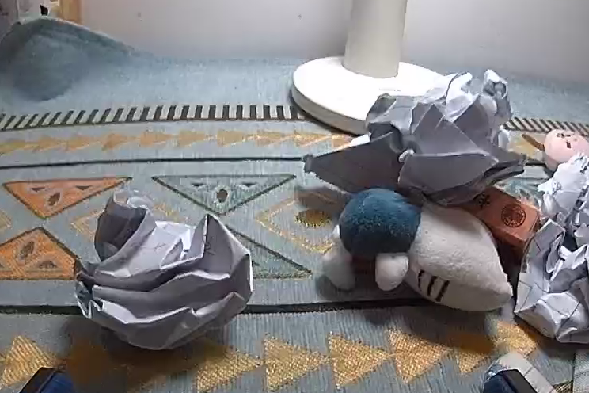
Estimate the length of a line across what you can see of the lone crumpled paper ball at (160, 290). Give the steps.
True size ~ 4.8 cm
Edges: (148, 349), (176, 222)
Apparent size = sqrt((176 - 148)**2 + (349 - 222)**2) = 130 px
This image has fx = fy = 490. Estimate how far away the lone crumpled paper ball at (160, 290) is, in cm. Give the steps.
Distance from the camera = focal length * true size / apparent size = 490 * 4.8 / 130 = 18.1 cm
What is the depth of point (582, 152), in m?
0.30
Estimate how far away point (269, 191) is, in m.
0.28
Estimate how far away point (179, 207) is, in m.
0.27
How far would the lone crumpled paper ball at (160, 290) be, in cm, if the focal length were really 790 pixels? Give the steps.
Distance from the camera = focal length * true size / apparent size = 790 * 4.8 / 130 = 29.2 cm
